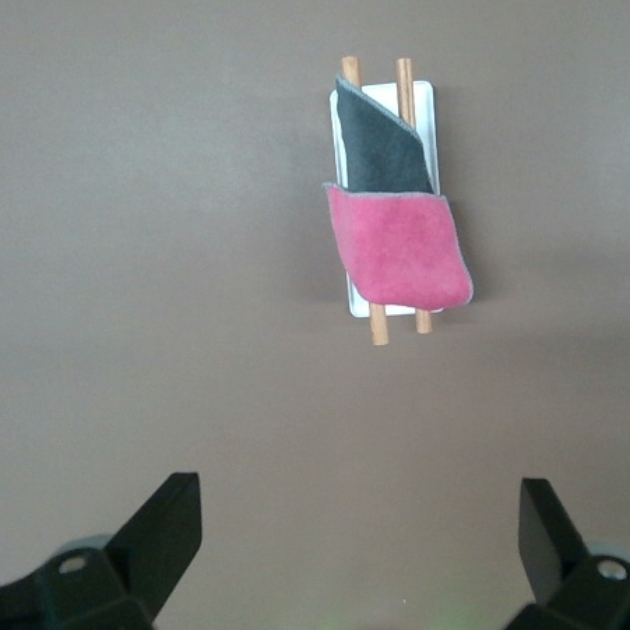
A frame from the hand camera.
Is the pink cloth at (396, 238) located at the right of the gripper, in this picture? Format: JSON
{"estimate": true}
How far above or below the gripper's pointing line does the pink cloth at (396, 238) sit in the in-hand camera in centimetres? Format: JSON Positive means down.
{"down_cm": -8.9}
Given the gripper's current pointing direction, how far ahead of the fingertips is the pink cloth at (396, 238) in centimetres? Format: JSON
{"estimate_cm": 31.2}
